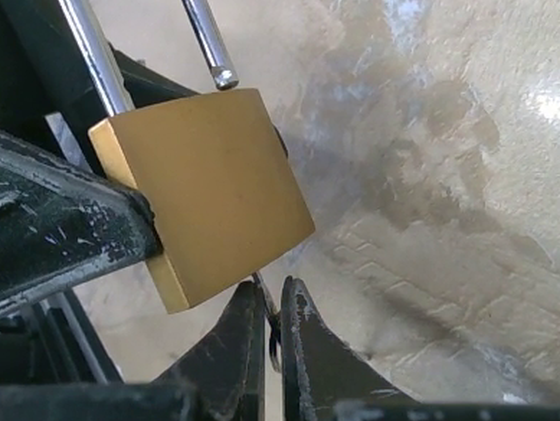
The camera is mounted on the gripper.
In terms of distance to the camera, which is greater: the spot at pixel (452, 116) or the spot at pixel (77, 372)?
The spot at pixel (77, 372)

